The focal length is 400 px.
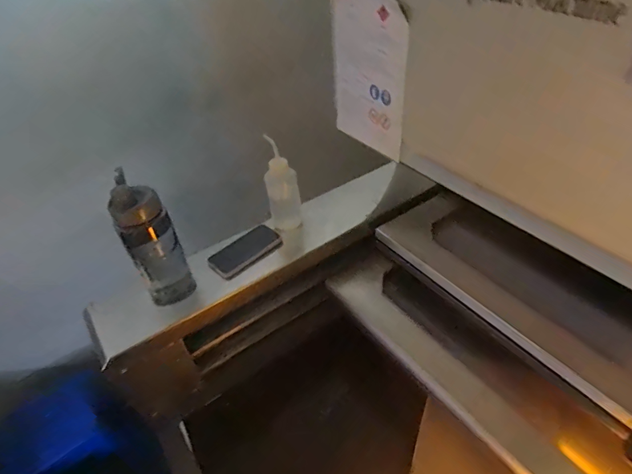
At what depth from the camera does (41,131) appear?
795 millimetres

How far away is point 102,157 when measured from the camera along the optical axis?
3.348 ft

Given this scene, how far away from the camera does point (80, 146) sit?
0.932 metres

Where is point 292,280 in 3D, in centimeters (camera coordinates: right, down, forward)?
(-5.4, 10.3, 94.0)

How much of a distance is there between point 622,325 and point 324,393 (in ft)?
2.159

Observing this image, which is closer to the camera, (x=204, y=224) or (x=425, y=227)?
(x=425, y=227)

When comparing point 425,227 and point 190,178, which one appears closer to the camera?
point 425,227

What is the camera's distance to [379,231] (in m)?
0.992

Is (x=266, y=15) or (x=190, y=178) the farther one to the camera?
(x=190, y=178)

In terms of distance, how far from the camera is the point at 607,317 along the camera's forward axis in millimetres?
758

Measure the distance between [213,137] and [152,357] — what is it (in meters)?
0.753

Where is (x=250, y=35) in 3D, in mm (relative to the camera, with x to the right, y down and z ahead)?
(-188, -581, 1180)

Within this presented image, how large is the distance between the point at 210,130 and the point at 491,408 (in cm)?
109.3

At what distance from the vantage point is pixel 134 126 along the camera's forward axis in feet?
3.423

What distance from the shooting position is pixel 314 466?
0.928m

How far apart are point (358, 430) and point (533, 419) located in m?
0.385

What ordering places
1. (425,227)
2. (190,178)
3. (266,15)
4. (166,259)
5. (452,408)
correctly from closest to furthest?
(166,259), (452,408), (425,227), (266,15), (190,178)

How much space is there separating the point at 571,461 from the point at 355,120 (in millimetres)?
832

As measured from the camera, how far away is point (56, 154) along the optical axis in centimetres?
89.1

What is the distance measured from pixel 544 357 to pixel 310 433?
1.831 ft

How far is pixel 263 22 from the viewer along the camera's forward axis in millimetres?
1183

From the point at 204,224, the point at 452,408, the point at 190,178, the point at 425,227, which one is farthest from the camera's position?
the point at 204,224

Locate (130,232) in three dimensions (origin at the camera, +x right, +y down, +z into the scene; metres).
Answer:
(-0.307, -0.007, 0.689)
